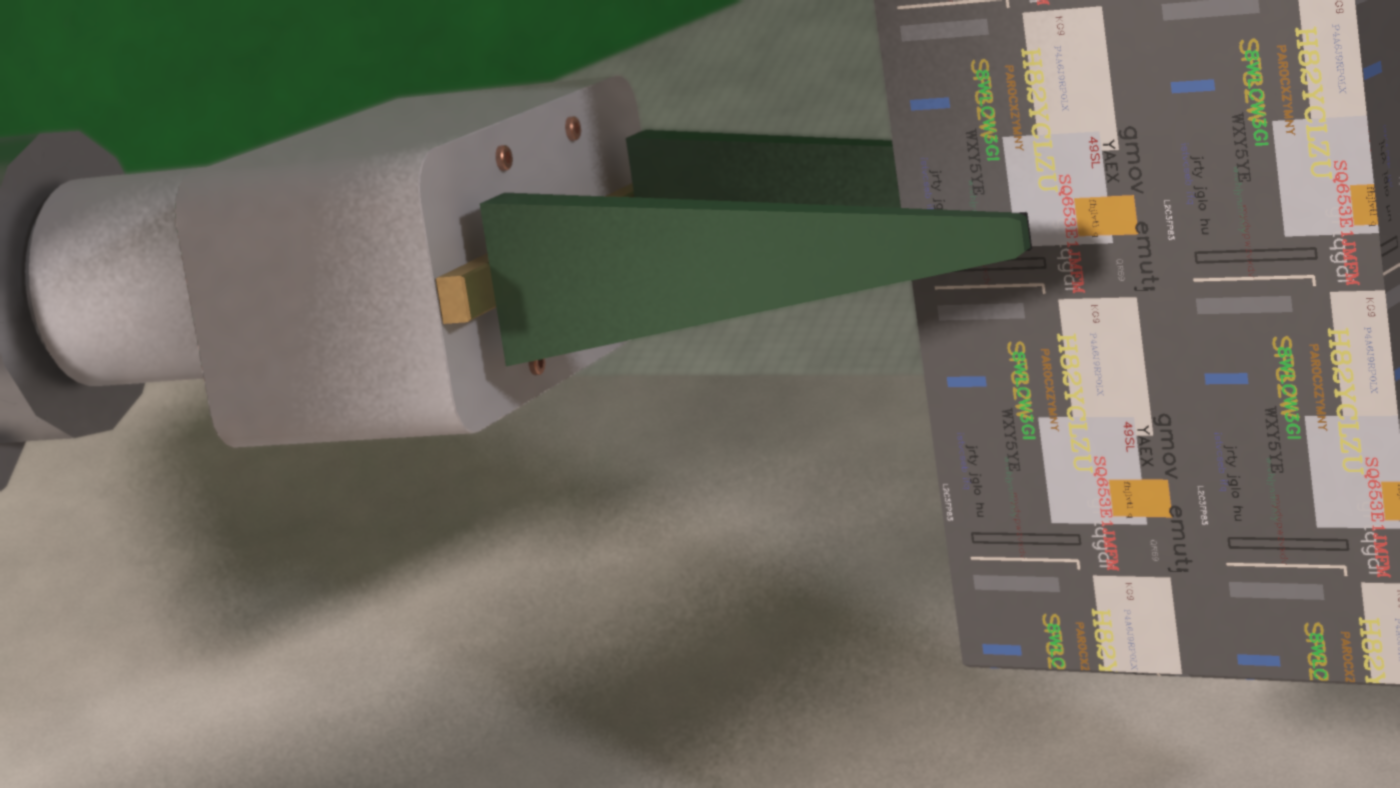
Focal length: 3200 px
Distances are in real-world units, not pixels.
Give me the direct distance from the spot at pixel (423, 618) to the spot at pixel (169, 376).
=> 12.2 centimetres
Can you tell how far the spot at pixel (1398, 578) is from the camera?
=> 56.4 centimetres
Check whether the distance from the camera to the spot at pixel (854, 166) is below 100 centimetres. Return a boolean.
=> true
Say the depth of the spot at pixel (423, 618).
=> 76.5 centimetres
